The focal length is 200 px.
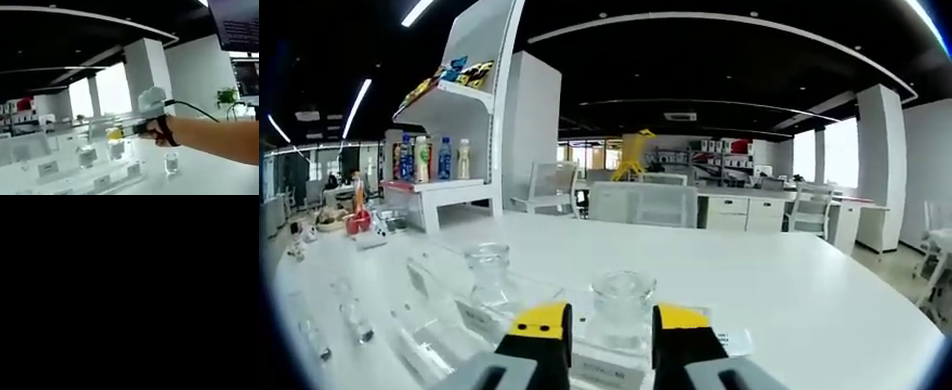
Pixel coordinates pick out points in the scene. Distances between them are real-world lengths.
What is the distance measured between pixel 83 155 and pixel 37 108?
4763mm

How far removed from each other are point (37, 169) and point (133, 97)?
4.76 meters

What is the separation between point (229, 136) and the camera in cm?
40.6

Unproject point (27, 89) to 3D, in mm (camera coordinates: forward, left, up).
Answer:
(5014, 2706, 300)

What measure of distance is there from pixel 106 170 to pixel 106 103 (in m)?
4.89

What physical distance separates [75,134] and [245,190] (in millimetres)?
2646

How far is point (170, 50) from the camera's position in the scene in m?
5.84

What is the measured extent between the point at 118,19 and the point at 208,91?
2.87m

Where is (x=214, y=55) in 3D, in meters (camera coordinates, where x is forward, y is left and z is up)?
(4.911, -2.225, 1.148)

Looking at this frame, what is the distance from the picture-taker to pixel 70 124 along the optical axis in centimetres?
486.3

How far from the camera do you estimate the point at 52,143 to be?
8.201ft

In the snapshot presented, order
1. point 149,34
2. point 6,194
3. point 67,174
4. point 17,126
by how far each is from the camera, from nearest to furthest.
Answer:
1. point 67,174
2. point 6,194
3. point 17,126
4. point 149,34

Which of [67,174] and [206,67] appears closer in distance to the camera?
[67,174]

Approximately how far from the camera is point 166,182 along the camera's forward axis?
51.8 cm

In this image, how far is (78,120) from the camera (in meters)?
5.03

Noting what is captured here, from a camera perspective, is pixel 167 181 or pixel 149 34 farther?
pixel 149 34

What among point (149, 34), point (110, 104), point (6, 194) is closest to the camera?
point (6, 194)

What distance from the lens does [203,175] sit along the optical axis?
0.53 m

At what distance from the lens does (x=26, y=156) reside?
1.14 m

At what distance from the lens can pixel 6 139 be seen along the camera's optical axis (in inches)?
42.96

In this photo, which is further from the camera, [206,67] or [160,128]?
[206,67]

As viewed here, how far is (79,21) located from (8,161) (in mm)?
3218

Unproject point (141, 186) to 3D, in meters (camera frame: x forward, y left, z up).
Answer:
(0.511, -0.041, -0.234)
